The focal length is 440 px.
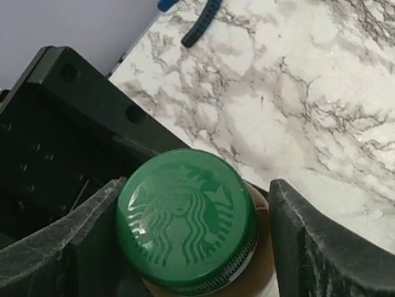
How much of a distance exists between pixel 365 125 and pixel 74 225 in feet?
1.200

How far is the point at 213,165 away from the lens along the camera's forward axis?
125 mm

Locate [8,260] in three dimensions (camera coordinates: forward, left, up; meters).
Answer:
(0.086, 0.036, -0.021)

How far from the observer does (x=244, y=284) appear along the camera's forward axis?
0.130m

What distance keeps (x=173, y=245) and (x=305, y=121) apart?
36.4cm

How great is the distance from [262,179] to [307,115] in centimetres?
8.5

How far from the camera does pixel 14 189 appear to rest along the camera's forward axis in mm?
181

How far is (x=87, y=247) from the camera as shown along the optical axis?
97 mm

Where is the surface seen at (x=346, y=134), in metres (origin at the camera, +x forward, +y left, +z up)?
(0.423, -0.148, 0.014)

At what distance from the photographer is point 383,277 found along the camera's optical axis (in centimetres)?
6.8

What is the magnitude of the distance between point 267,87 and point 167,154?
1.272 ft

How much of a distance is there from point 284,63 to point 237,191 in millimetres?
403

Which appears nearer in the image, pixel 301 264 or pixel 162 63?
pixel 301 264

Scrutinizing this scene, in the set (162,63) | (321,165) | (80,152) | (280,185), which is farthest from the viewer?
(162,63)

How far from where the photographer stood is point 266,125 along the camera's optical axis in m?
0.483

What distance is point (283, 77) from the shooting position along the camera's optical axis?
0.491m

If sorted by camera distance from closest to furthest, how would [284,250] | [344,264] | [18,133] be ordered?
[344,264], [284,250], [18,133]

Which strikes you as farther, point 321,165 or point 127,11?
point 127,11

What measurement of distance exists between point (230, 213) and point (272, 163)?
1.156 ft

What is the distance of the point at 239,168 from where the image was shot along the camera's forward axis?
48.6cm

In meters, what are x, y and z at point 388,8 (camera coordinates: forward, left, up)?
(0.440, -0.202, 0.147)

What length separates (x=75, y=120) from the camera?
194 millimetres

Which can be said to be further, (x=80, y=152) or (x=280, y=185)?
(x=80, y=152)
